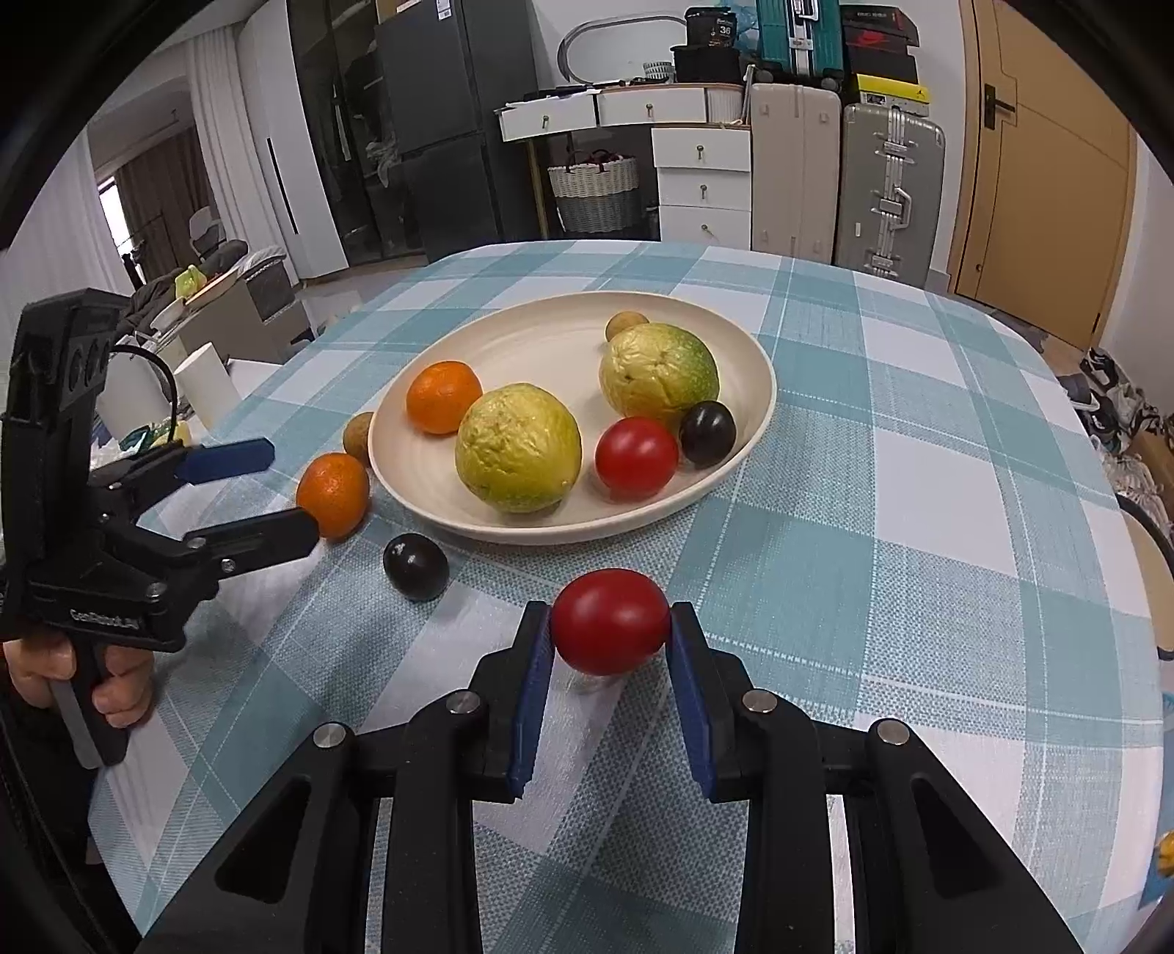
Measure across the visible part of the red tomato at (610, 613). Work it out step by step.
Real size ≈ 3.0 cm
Edges: (610, 569), (610, 676)
Size in the image = 676 − 569 = 107 px
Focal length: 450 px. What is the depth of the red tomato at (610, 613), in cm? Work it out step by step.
Depth = focal length × real size / size in the image = 450 × 3.0 / 107 = 12.6 cm
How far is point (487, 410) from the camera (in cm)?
16.5
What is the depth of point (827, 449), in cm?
20.9
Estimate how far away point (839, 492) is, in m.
0.190
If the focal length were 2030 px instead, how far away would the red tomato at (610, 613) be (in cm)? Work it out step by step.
Depth = focal length × real size / size in the image = 2030 × 3.0 / 107 = 56.9 cm
